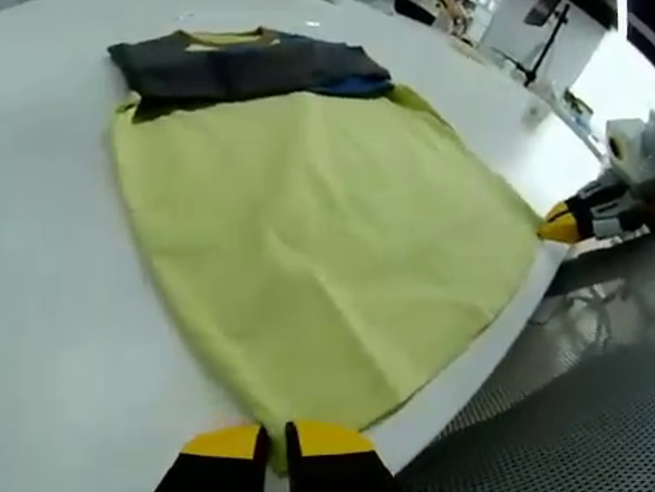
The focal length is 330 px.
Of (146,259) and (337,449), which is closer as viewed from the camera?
(337,449)

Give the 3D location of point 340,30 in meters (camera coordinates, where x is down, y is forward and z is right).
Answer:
(-0.436, 0.564, 0.044)

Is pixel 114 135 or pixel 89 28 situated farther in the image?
pixel 89 28

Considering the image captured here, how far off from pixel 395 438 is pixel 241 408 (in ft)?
0.236

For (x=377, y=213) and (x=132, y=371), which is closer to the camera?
(x=132, y=371)

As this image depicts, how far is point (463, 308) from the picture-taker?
19.5 cm

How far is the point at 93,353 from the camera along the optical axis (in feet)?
0.344

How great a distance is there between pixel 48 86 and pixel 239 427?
0.331 meters

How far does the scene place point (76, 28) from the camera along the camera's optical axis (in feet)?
0.978

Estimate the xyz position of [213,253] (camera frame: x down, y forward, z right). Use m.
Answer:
(0.003, 0.153, -0.055)

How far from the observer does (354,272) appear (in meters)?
0.178

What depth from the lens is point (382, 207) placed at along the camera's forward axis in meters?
0.223

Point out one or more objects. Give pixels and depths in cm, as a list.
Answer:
- yellow-green cloth template [317,235]: 18.5 cm

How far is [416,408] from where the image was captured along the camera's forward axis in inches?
5.66

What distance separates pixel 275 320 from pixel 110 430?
0.087 metres

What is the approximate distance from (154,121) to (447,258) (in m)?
0.225

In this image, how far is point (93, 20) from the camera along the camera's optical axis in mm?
328

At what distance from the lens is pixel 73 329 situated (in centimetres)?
10.6
